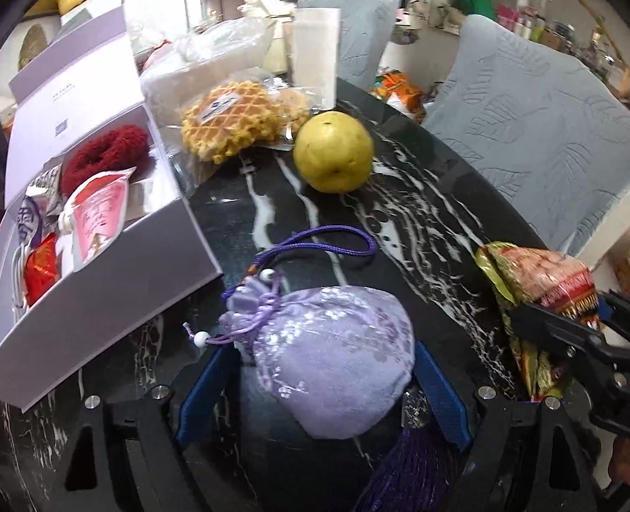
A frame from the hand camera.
<question>Which object, the open lilac box near (111, 253) or the yellow-green fruit near (333, 151), has more distance to the camera?</question>
<answer>the yellow-green fruit</answer>
<question>Give me the depth of the lavender drawstring pouch near (331, 354).</question>
<answer>8.2 cm</answer>
<question>What's the depth of the black marble table near (322, 219) in this frame?</question>
<answer>16.6 cm</answer>
<question>Measure the straight-line distance from the open lilac box near (111, 253) to the yellow-green fruit near (333, 151).</question>
<answer>12.6 cm</answer>
<question>Which is nearer to the camera, would you say: the spot at pixel (187, 62) or the spot at pixel (299, 370)?</question>
<answer>the spot at pixel (299, 370)</answer>
<question>the spot at pixel (295, 337) further from lens than the spot at pixel (313, 153)</question>
<answer>no</answer>
<question>Is the spot at pixel (283, 250) in excess of 20 cm from the lens?</question>
<answer>no</answer>
